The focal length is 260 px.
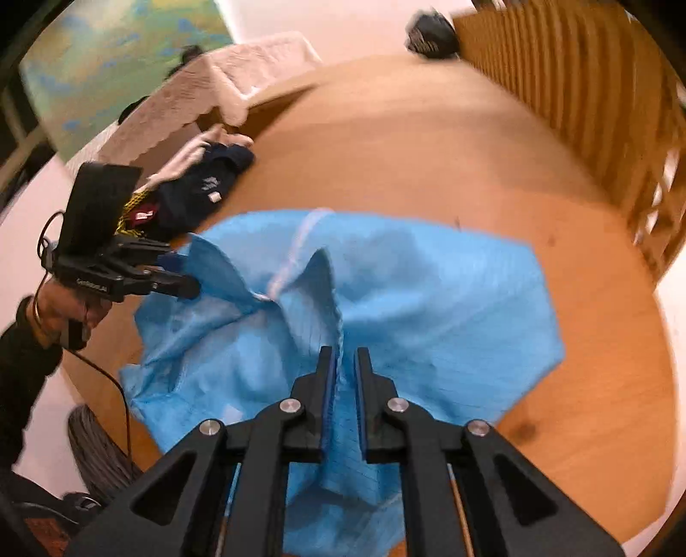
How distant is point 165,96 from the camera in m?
0.439

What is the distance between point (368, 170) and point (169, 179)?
0.368 m

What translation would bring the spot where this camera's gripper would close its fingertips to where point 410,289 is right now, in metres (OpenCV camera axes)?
(0.042, -0.034, 0.034)

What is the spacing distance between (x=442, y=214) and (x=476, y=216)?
0.034 meters

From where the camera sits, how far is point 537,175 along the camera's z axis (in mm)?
234

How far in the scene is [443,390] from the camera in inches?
5.40

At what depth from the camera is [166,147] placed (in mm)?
772

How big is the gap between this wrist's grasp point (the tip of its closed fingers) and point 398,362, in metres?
0.041

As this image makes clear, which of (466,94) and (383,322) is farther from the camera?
(466,94)

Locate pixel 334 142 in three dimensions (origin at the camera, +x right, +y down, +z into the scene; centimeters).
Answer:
(-1.6, -24.8, 41.3)

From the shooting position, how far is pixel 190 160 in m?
0.404

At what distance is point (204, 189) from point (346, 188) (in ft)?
0.903

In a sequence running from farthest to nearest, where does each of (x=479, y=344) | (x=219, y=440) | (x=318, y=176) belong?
1. (x=318, y=176)
2. (x=479, y=344)
3. (x=219, y=440)

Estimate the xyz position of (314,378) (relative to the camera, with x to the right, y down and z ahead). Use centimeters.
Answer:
(-1.1, 3.8, 10.0)

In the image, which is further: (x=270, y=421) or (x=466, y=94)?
(x=466, y=94)

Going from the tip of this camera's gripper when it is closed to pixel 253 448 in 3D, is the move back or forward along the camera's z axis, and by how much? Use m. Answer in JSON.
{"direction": "back", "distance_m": 0.069}

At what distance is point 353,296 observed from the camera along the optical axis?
0.176 meters

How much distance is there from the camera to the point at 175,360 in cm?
20.5

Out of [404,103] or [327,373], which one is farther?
[404,103]

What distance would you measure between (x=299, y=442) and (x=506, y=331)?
137 millimetres

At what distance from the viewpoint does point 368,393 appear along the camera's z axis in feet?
0.300

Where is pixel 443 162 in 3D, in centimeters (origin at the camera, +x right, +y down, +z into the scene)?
(12.6, -15.5, 29.1)

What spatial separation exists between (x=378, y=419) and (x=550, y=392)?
0.135m

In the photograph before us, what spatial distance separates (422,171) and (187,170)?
412 millimetres

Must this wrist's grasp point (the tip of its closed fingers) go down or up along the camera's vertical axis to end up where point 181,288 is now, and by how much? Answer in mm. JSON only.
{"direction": "up", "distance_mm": 33}

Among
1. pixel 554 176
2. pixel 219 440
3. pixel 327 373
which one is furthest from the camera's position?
pixel 554 176

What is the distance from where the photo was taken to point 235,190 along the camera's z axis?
0.423 m
